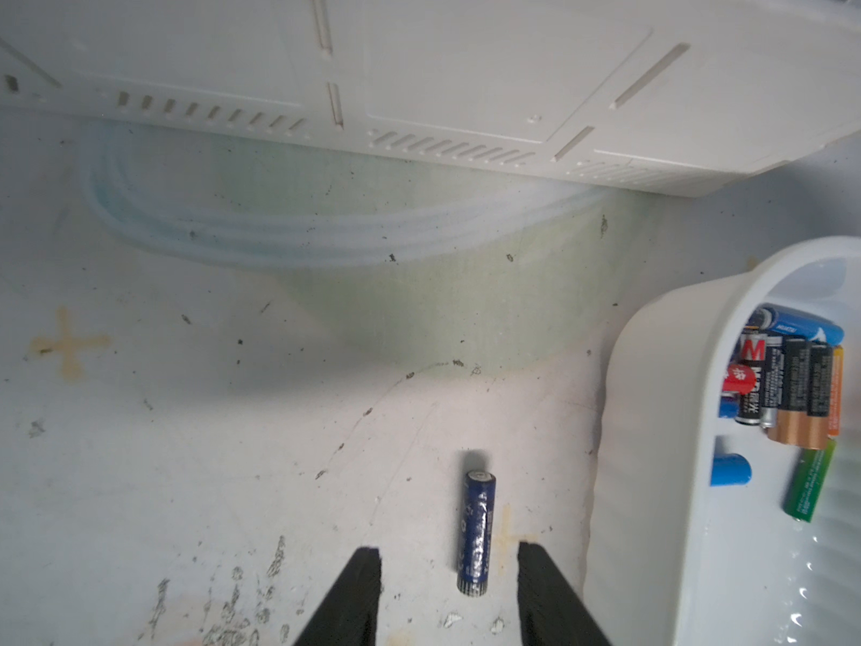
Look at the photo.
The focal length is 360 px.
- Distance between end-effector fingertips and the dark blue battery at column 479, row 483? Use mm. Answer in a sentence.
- The distance from the fingertips to the dark blue battery at column 479, row 483 is 57 mm.
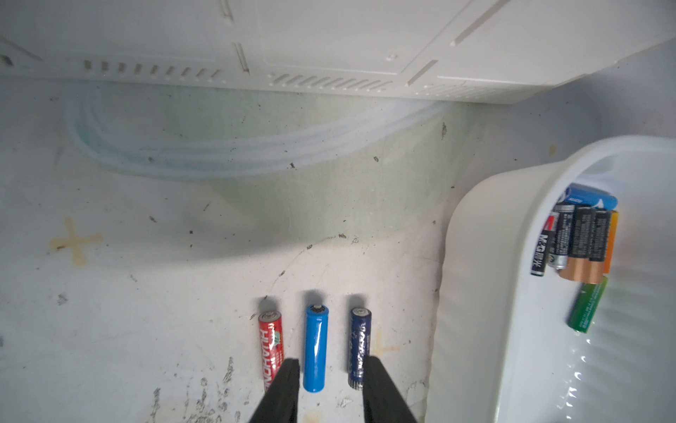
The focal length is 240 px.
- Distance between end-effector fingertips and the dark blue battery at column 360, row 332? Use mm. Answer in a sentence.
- The distance from the fingertips to the dark blue battery at column 360, row 332 is 56 mm.
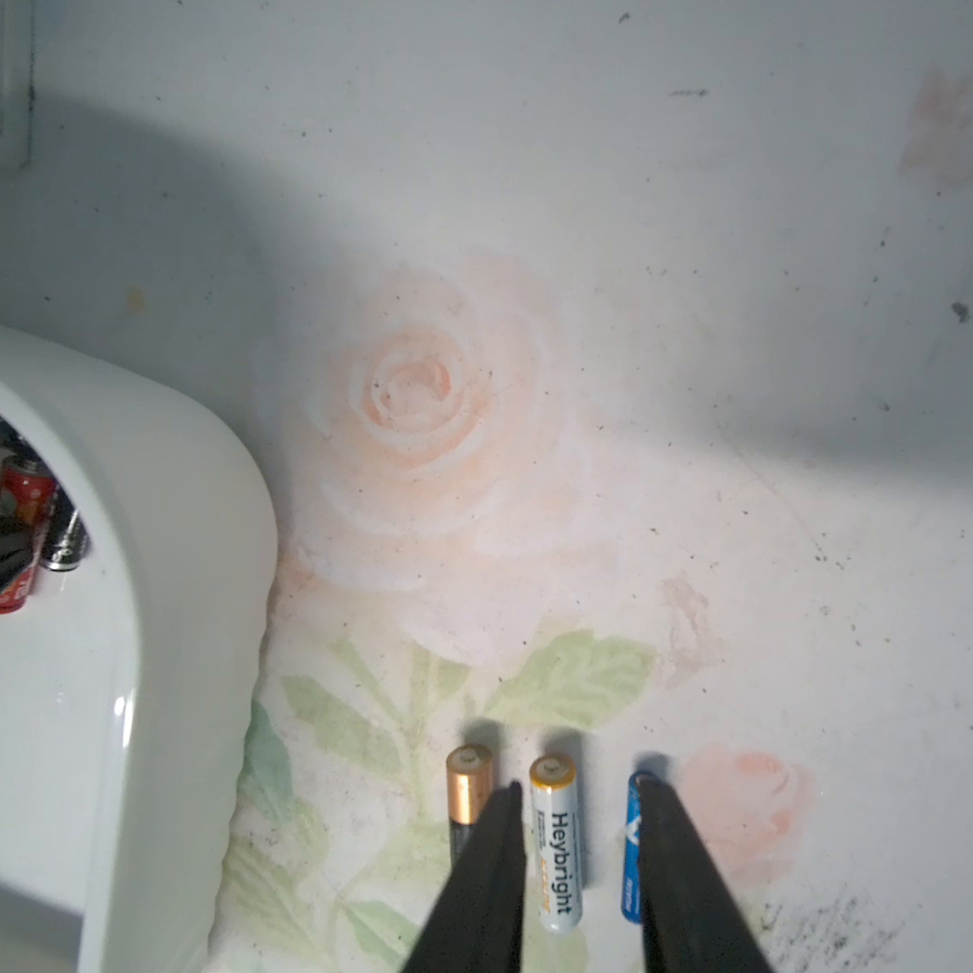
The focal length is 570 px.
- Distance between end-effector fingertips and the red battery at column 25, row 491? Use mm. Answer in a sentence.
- The distance from the fingertips to the red battery at column 25, row 491 is 172 mm.
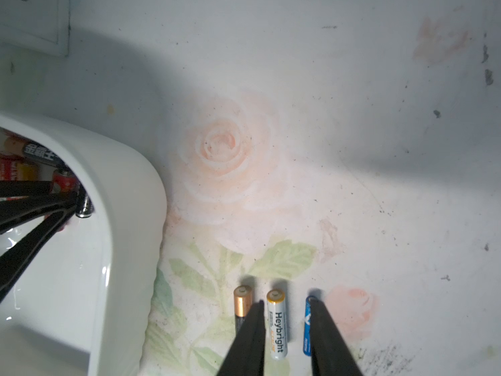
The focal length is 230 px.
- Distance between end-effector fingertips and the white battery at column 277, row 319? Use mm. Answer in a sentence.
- The distance from the fingertips to the white battery at column 277, row 319 is 88 mm.
